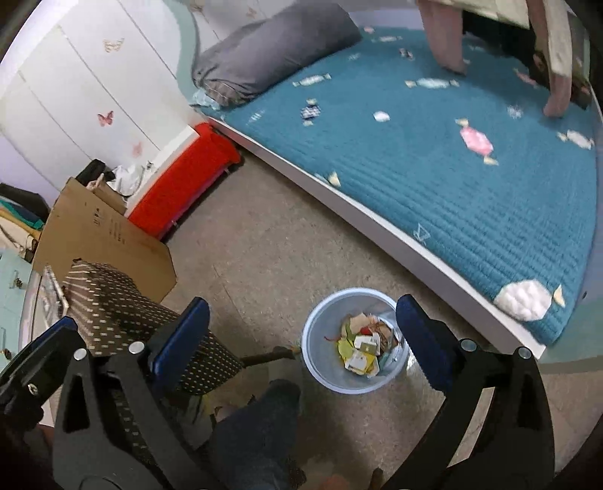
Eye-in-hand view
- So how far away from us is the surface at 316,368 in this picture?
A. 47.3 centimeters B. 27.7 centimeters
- A. 47.3 centimeters
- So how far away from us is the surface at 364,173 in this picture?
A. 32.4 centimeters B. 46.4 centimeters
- B. 46.4 centimeters
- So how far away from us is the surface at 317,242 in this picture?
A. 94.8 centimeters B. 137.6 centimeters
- A. 94.8 centimeters
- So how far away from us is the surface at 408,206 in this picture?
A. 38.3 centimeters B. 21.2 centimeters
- A. 38.3 centimeters
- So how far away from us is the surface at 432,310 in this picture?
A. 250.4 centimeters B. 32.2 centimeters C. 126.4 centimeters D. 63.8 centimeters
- D. 63.8 centimeters
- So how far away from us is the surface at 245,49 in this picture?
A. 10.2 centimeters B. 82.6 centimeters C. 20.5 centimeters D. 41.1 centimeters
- B. 82.6 centimeters
